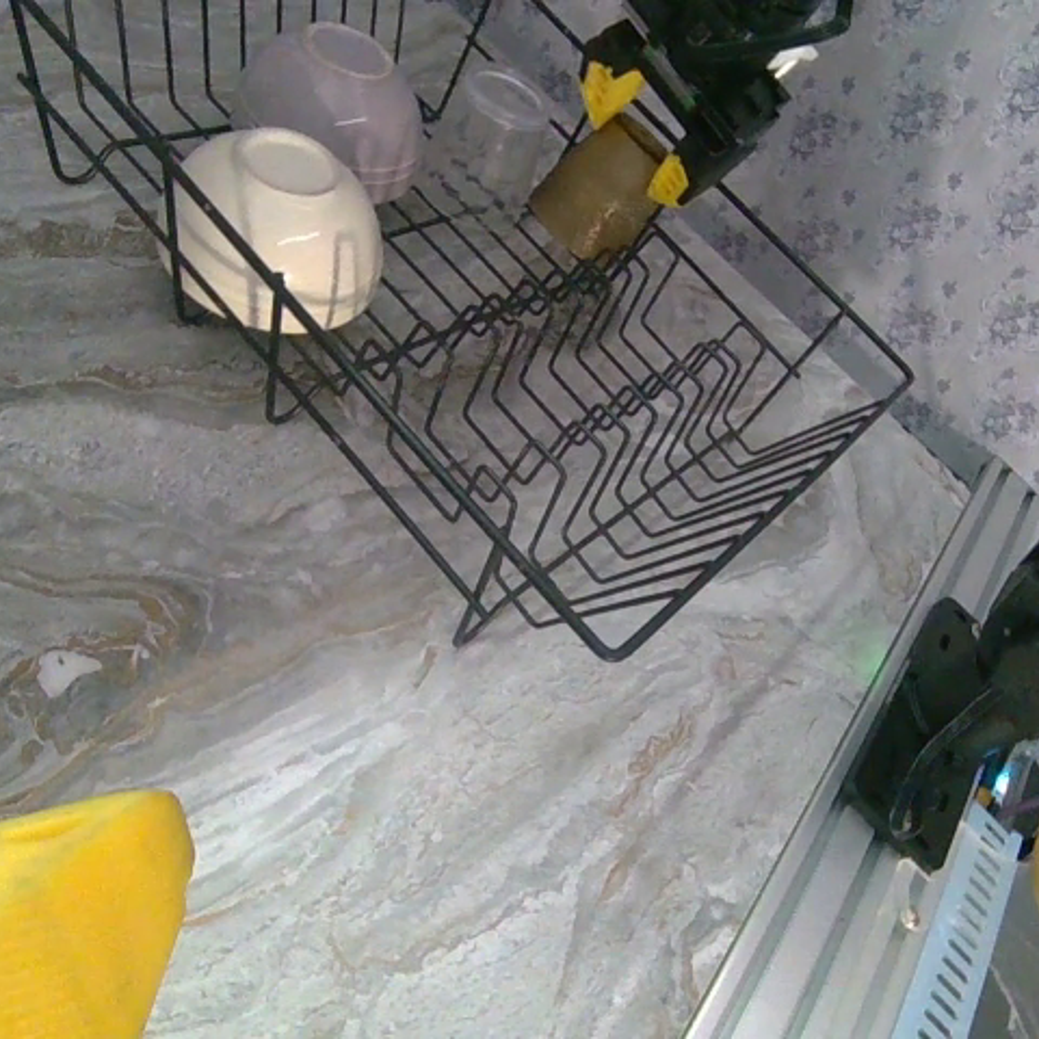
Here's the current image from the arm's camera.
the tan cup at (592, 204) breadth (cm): 9
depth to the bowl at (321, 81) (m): 0.47
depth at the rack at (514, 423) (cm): 51
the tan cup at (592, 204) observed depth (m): 0.54
